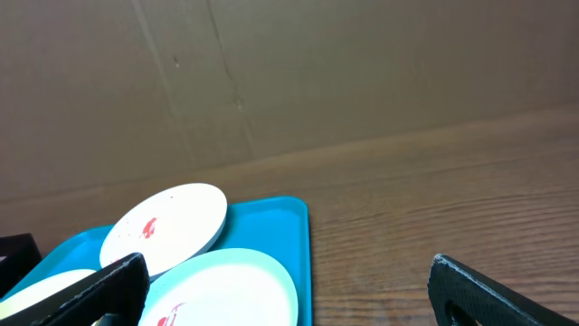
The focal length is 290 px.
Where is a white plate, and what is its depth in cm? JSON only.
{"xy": [163, 225], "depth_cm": 45.7}
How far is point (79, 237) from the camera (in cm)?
48.1
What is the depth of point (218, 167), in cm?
64.4
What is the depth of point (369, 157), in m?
0.530
